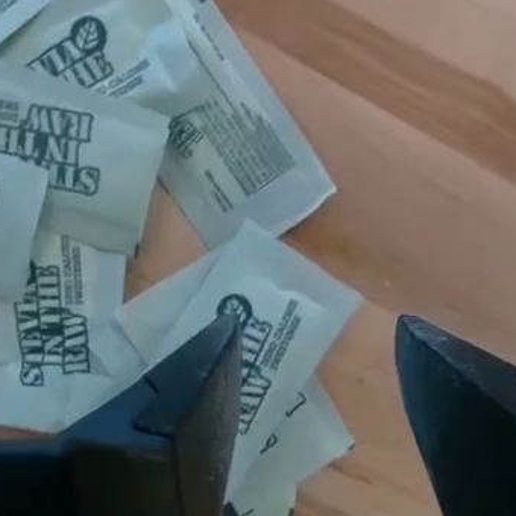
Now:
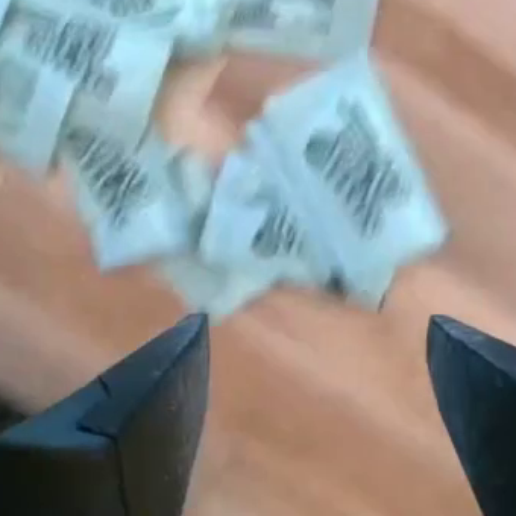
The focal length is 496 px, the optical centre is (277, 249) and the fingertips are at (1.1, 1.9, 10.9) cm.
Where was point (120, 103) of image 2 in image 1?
[109, 199]
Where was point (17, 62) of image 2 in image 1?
out of view
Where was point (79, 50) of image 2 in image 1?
[50, 139]
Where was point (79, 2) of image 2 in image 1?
[44, 79]
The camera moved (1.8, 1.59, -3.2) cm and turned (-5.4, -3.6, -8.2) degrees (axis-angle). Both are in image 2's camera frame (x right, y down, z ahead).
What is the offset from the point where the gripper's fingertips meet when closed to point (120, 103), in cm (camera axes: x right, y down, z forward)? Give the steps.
In image 1: (109, 199)
Lens distortion: small
Without the rotation = (109, 199) rotated by (5.4, 3.6, 8.2) degrees = (153, 131)
Parallax in x = 153 − 120 = 33 px
Pixels from centre = 153 − 277 = -124 px
Depth = (focal length × move right − pixels from centre × move ahead) ÷ parallax = (496 × 1.8 − (-124) × (-3.2)) ÷ 33 = (892.8 − 396.8) ÷ 33 = 496 ÷ 33 = 15.0 cm
Right of the camera = (x − centre x) × depth ÷ focal length = (120 − 277) × 15.0 ÷ 496 = -4.7 cm
Down from the camera = (y − centre y) × depth ÷ focal length = (103 − 249) × 15.0 ÷ 496 = -4.4 cm
From the fingertips = (right, down, depth) − fingertips = (-4.7, -4.4, 15.0) − (1.1, 1.9, 10.9) = (-5.8, -6.3, 4.1) cm
Is that point where the fingertips would close? no
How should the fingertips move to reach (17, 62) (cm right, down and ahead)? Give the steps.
In image 1: out of view, so can't triangulate
Depth by eye ≈ 14.7 cm
Right of the camera = (x − centre x) × depth ÷ focal length = (17 − 277) × 14.7 ÷ 496 = -7.7 cm
Down from the camera = (y − centre y) × depth ÷ focal length = (62 − 249) × 14.7 ÷ 496 = -5.5 cm
From the fingertips = (right, down, depth) − fingertips = (-7.7, -5.5, 14.7) − (1.1, 1.9, 10.9) = (-8.8, -7.4, 3.8) cm
Is that point where the fingertips would close? no
